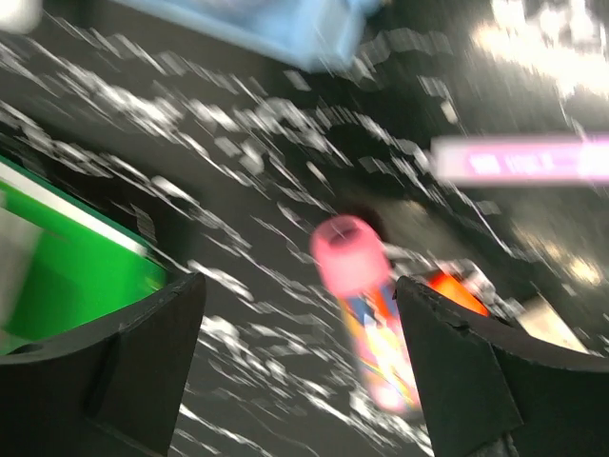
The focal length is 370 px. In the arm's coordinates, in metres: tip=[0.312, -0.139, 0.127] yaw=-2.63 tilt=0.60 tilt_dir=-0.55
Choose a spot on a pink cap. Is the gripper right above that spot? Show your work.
Pink cap: at (347, 251)
Going straight down, the gripper lands at: (357, 206)
Offset right in the picture ≈ 0.002 m
Offset up in the picture ≈ -0.018 m
Picture right, in the arm's axes = (cos(yaw), sin(yaw)) = (cos(-2.63), sin(-2.63)) = (-0.872, -0.490)
Picture up, in the arm's axes = (-sin(yaw), cos(yaw)) = (0.490, -0.872)
Move = offset right * picture right + offset up * picture up = 0.002 * (-0.872, -0.490) + (-0.018) * (0.490, -0.872) = (-0.011, 0.015) m
Goal = tip + move = (0.312, -0.139) + (-0.011, 0.015) = (0.301, -0.124) m
Distance to move = sqrt((-0.011)^2 + 0.015^2) = 0.019 m
Lined up (within 0.02 m)? 0.019 < 0.02, so yes
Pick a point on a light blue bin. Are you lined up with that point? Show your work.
Light blue bin: at (314, 35)
Going straight down, the gripper lands at: (357, 206)
Offset right in the picture ≈ -0.012 m
Offset up in the picture ≈ 0.095 m
Picture right, in the arm's axes = (cos(yaw), sin(yaw)) = (cos(-2.63), sin(-2.63)) = (-0.872, -0.490)
Picture up, in the arm's axes = (-sin(yaw), cos(yaw)) = (0.490, -0.872)
Move = offset right * picture right + offset up * picture up = -0.012 * (-0.872, -0.490) + 0.095 * (0.490, -0.872) = (0.057, -0.077) m
Goal = tip + move = (0.312, -0.139) + (0.057, -0.077) = (0.369, -0.216) m
Distance to move = sqrt(0.057^2 + (-0.077)^2) = 0.096 m
Lined up (within 0.02 m)? 0.096 >= 0.02, so no
